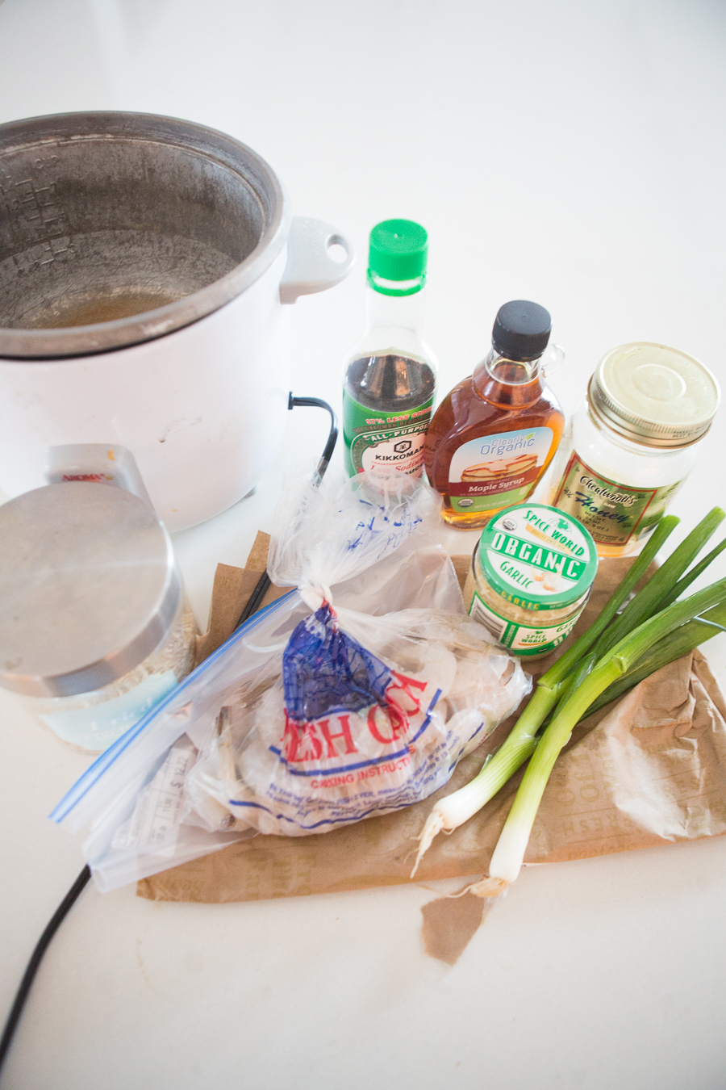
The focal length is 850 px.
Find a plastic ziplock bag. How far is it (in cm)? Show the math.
Pixel: (185, 726)
Opposite edges: (90, 860), (436, 513)
Apparent size = sqrt((436 - 90)**2 + (860 - 513)**2) = 490 px
True size ~ 28.7 cm
Distance from the camera = focal length * true size / apparent size = 850 * 28.7 / 490 = 49.8 cm
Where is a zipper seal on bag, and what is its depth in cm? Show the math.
Pixel: (150, 716)
Opposite edges: (50, 816), (294, 590)
Apparent size = sqrt((294 - 50)**2 + (816 - 590)**2) = 333 px
True size ~ 16.9 cm
Distance from the camera = focal length * true size / apparent size = 850 * 16.9 / 333 = 43.1 cm
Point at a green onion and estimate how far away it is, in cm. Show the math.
Pixel: (532, 710)
Opposite edges: (411, 874), (676, 517)
Apparent size = sqrt((676 - 411)**2 + (874 - 517)**2) = 445 px
True size ~ 25.8 cm
Distance from the camera = focal length * true size / apparent size = 850 * 25.8 / 445 = 49.3 cm
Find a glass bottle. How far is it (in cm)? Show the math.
Pixel: (391, 358)
Opposite edges: (380, 467), (402, 220)
Apparent size = sqrt((402 - 380)**2 + (467 - 220)**2) = 248 px
True size ~ 16.2 cm
Distance from the camera = focal length * true size / apparent size = 850 * 16.2 / 248 = 55.5 cm
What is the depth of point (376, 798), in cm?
45.4
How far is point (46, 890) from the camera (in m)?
0.464
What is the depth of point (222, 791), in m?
0.456
